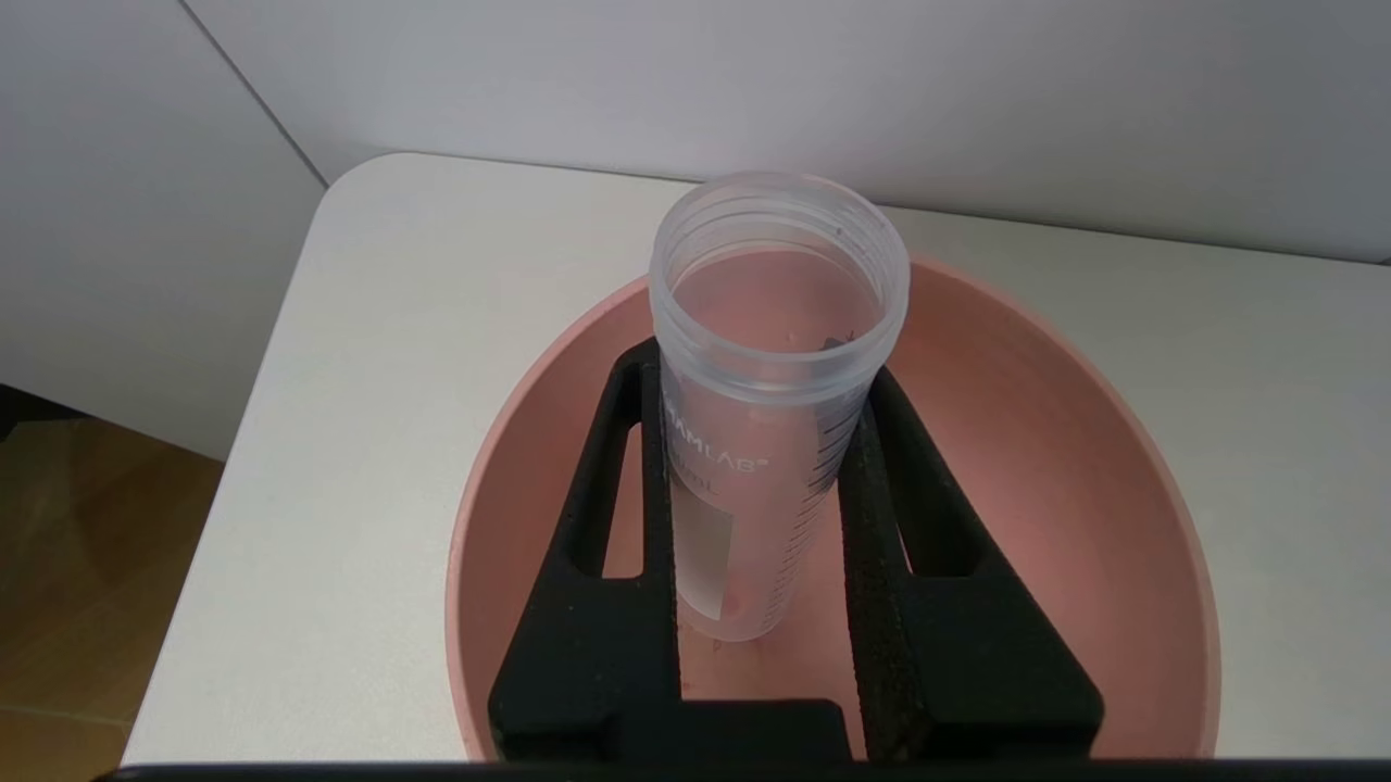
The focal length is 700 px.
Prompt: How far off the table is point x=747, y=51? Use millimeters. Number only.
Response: 65

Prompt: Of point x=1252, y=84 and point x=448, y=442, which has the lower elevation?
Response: point x=448, y=442

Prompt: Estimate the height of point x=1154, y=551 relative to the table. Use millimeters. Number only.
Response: 73

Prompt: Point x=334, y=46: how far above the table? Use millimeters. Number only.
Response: 56

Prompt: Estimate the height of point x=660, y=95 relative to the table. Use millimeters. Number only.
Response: 45

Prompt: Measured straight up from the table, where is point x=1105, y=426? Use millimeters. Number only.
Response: 75

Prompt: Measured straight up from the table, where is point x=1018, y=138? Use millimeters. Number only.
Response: 41

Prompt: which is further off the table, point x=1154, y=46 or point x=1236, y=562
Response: point x=1154, y=46

